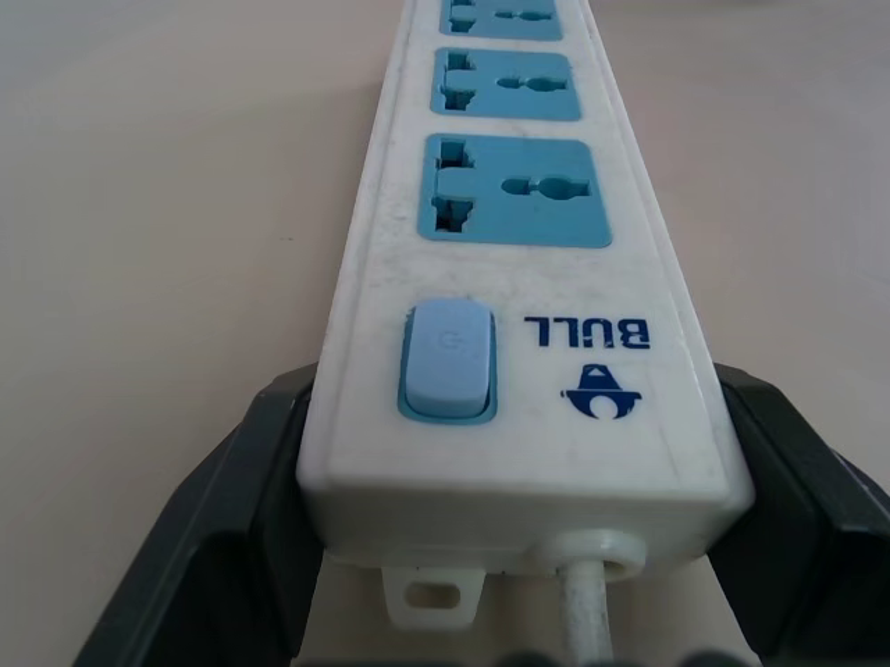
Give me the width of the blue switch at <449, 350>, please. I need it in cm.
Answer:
1.1
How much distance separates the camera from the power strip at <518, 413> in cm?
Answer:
6.9
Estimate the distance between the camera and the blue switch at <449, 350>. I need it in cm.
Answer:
7.2
